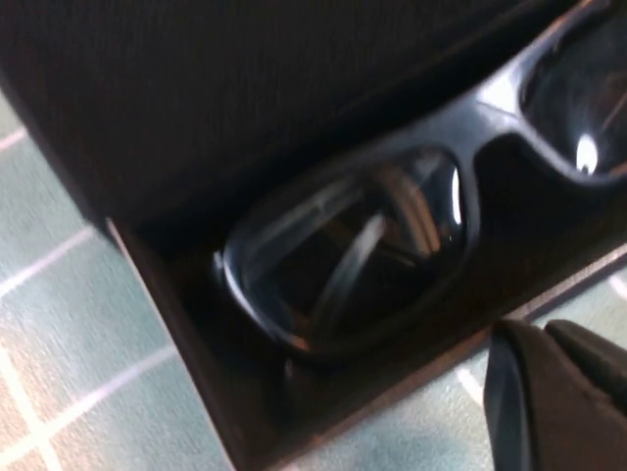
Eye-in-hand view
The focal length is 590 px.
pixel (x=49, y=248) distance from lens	0.162 metres
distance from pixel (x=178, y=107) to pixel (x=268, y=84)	0.020 metres
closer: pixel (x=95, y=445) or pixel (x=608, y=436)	pixel (x=608, y=436)
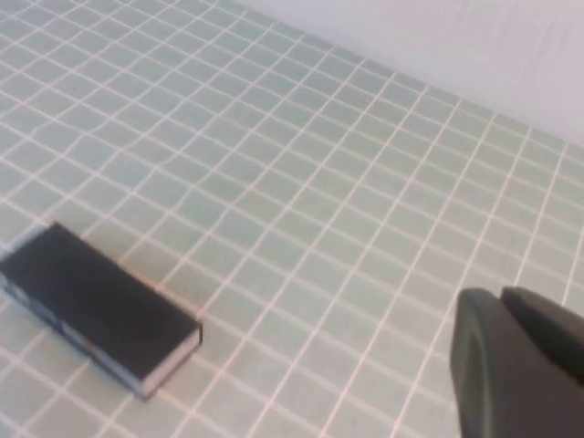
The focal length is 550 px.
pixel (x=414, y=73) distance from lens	0.744 metres
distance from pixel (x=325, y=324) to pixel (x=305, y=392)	0.067 metres
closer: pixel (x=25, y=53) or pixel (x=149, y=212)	pixel (x=149, y=212)
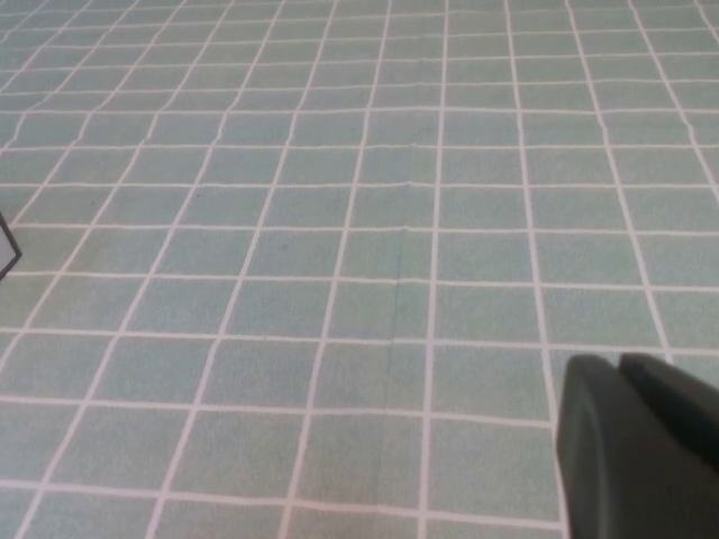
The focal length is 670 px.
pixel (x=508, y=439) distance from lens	0.254 metres
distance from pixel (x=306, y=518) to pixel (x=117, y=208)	0.229 metres
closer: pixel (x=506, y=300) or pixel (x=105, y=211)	pixel (x=506, y=300)
